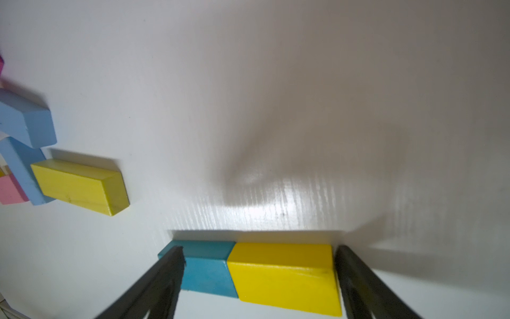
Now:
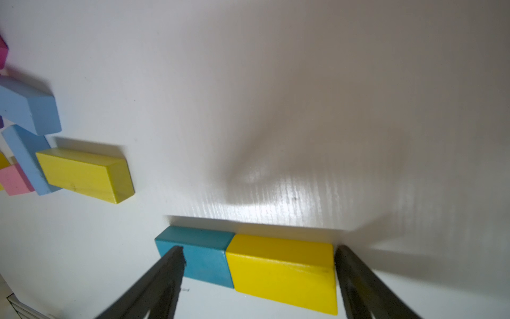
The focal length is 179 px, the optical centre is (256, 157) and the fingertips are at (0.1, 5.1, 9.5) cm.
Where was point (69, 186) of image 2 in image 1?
[64, 197]
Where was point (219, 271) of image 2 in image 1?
[222, 281]
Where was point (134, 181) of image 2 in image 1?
[129, 194]
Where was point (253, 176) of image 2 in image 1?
[251, 183]
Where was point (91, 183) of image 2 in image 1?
[86, 195]
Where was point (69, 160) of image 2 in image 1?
[64, 173]
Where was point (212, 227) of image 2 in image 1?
[213, 238]
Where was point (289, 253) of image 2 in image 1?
[288, 257]
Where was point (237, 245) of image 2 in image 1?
[238, 254]
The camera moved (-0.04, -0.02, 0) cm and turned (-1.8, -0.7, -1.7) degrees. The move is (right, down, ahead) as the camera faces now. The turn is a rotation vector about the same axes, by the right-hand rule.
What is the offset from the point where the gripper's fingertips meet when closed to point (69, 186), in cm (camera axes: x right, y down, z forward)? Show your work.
Match in image 1: (64, 197)
Lens distortion: small
With the camera's turn undone = (64, 197) rotated by (1.8, 0.7, 1.7) degrees = (69, 185)
Shift in y = 185 - 186 = -1 px, too small to triangulate
Estimated depth ≈ 13.8 cm
Right of the camera ≈ -14.5 cm
Down from the camera ≈ 2.0 cm
From the fingertips = (right, down, depth) - fingertips = (-14.5, 2.0, 13.8) - (0.1, 5.1, 9.5) = (-14.6, -3.1, 4.3) cm
Is that point where the fingertips would close? no
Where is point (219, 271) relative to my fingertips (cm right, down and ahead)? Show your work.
Match in image 1: (222, 281)
Lens distortion: small
With the camera's turn undone = (222, 281) rotated by (1.8, 0.7, 1.7) degrees = (221, 272)
Shift in x = 221 - 219 = 2 px, too small to triangulate
Estimated depth ≈ 10.9 cm
Right of the camera ≈ -2.3 cm
Down from the camera ≈ 6.5 cm
From the fingertips = (right, down, depth) - fingertips = (-2.3, 6.5, 10.9) - (0.1, 5.1, 9.5) = (-2.4, 1.4, 1.4) cm
Is that point where the fingertips would close? no
